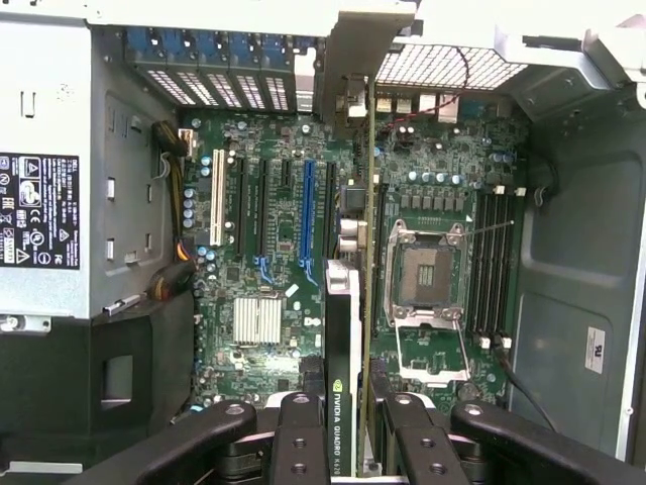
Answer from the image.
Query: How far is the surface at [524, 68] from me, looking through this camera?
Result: 28.2 cm
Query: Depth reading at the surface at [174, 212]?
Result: 36.0 cm
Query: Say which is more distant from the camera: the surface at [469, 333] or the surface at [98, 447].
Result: The surface at [469, 333]
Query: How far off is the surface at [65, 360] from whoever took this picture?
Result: 22.9 cm
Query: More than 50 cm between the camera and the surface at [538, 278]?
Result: No
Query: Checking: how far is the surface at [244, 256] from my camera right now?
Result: 37.4 cm
